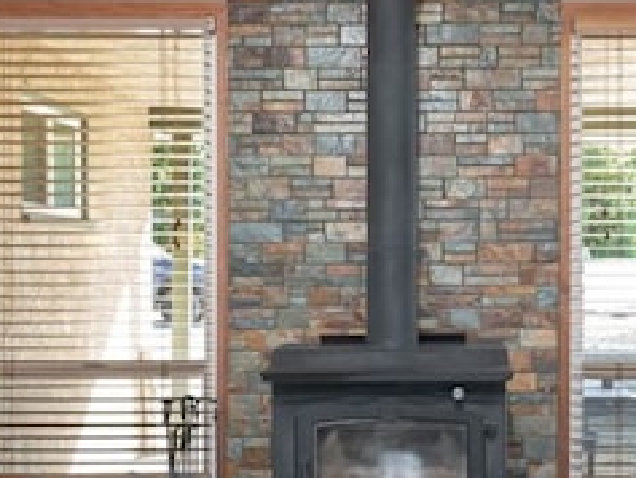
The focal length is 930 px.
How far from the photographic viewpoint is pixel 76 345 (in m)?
3.38

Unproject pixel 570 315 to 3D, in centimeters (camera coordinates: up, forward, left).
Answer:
(-27, 321, -89)

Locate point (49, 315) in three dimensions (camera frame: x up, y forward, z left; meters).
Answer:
(-0.28, 3.38, 0.96)

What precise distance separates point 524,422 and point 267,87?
1476 mm

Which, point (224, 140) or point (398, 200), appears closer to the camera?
point (398, 200)

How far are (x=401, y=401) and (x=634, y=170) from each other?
1.31m

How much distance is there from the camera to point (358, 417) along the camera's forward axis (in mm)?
2585

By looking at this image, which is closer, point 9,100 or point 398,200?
point 398,200

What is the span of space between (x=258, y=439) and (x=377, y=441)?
71cm

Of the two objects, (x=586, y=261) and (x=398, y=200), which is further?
(x=586, y=261)

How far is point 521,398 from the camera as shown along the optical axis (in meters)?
3.20

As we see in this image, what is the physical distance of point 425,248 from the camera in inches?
128

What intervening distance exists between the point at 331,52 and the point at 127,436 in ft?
5.06

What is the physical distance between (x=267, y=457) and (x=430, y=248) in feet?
3.06

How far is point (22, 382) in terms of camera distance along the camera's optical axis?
11.1ft

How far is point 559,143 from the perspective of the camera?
3.21 meters

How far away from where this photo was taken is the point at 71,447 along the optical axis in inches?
132

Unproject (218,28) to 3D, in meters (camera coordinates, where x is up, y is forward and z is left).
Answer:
(0.73, 3.30, 0.34)

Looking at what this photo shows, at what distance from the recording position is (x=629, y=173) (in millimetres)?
3243

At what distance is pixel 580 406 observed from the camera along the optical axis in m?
3.23

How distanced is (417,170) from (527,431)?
1.02m
